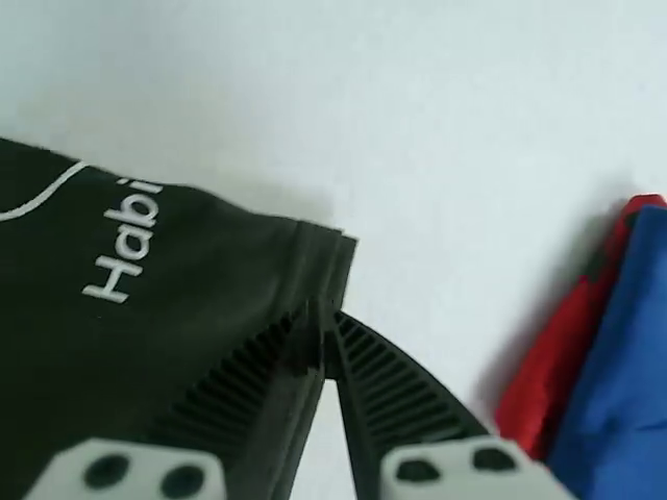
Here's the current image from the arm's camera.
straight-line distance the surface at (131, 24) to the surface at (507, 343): 223 millimeters
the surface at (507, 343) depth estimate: 222 millimeters
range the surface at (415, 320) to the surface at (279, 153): 99 millimeters
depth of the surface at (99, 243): 204 millimeters
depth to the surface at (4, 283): 201 millimeters
